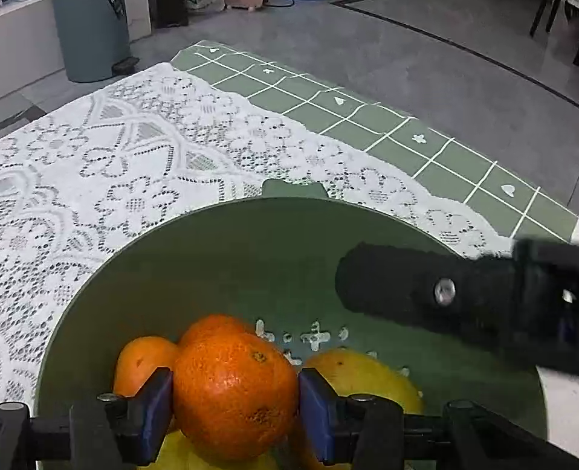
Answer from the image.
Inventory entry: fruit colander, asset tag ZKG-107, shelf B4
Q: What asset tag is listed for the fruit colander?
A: The asset tag listed for the fruit colander is ZKG-107.
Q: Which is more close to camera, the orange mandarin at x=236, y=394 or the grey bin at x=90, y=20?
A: The orange mandarin.
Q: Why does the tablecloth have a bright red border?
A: The border is green, not red.
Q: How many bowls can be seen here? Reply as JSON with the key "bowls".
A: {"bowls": 1}
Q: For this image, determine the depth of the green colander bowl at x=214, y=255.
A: 218mm.
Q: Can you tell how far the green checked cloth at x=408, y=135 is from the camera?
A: 427mm.
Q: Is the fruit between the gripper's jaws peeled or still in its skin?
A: It is still in its skin.
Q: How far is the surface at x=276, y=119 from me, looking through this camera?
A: 428mm.
